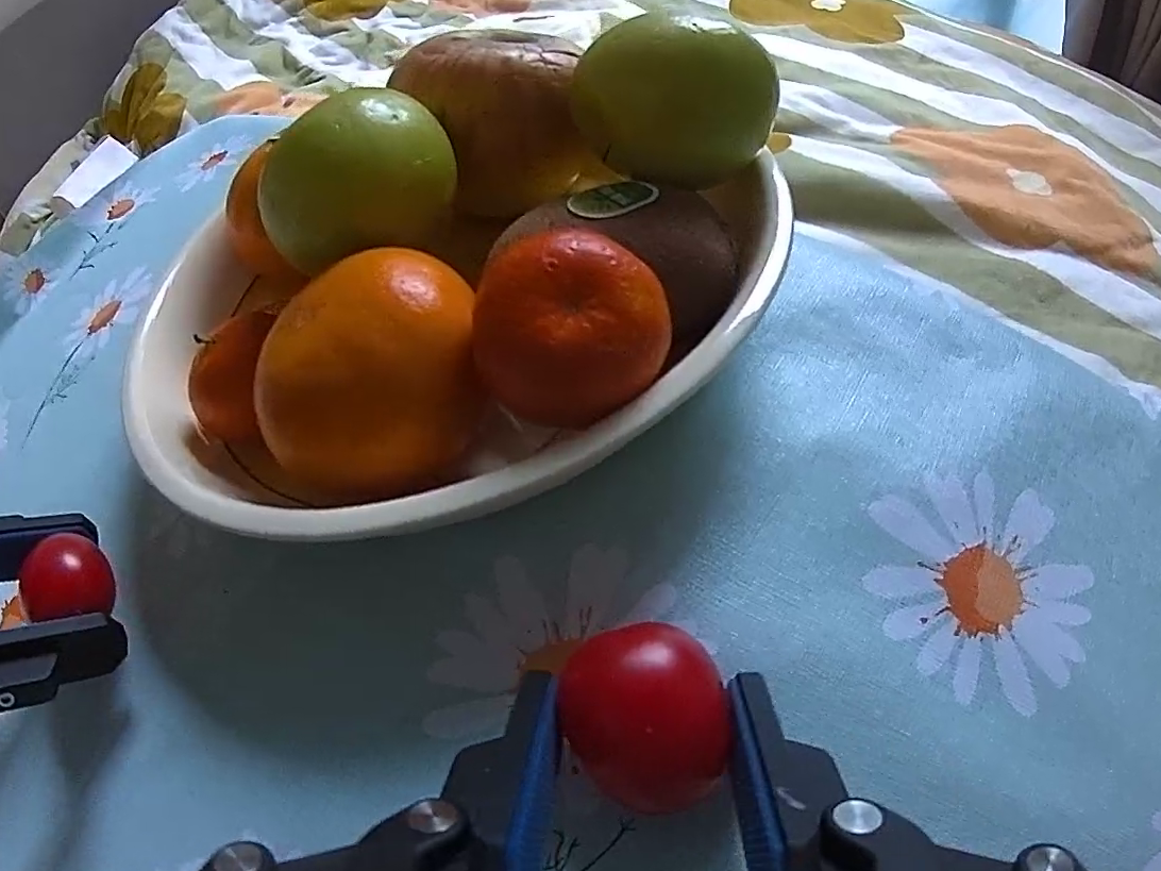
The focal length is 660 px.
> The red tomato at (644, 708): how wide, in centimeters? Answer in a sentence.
The real width of the red tomato at (644, 708) is roughly 2.9 cm.
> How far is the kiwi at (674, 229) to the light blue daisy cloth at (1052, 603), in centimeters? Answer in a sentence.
In the real scene, the kiwi at (674, 229) and the light blue daisy cloth at (1052, 603) are separated by 12.6 cm, point to point.
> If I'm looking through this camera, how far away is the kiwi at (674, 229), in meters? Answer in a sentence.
The kiwi at (674, 229) sits 0.139 m from the camera.
